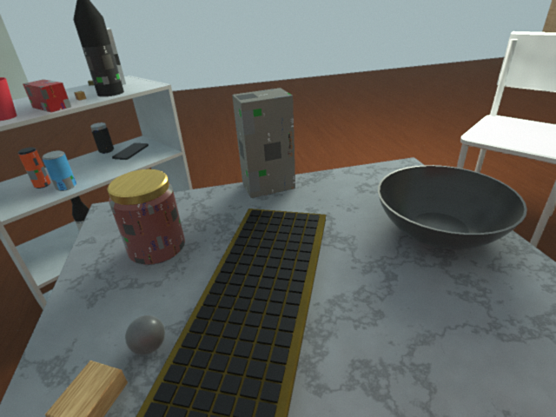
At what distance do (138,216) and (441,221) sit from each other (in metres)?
0.442

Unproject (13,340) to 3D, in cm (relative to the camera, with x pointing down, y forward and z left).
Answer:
(50.2, 134.4, 100.8)

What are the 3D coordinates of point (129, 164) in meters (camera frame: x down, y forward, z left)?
(-0.168, 1.354, 0.569)

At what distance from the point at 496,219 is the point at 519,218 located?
0.050m

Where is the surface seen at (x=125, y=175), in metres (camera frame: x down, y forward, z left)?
(-0.045, 0.486, 0.210)

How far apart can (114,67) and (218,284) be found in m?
1.044

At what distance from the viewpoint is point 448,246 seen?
457mm

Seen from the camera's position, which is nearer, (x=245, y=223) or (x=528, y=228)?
(x=245, y=223)

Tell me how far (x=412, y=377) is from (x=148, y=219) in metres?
0.353

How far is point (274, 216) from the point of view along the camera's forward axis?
1.833ft

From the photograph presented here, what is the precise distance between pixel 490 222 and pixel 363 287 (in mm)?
229

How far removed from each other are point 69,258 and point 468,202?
2.024 feet

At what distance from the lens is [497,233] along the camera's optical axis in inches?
16.79

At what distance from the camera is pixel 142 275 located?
0.483m

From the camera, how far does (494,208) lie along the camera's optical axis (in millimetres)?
524

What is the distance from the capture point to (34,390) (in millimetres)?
349

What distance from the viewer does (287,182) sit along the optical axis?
653mm

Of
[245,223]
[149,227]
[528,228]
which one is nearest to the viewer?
[149,227]

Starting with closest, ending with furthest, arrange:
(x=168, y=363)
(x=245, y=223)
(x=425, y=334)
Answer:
1. (x=168, y=363)
2. (x=425, y=334)
3. (x=245, y=223)

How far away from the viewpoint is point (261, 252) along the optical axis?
1.593 feet

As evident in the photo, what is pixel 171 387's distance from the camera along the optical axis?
0.326 m

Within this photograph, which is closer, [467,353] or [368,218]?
[467,353]

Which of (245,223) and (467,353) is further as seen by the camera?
(245,223)
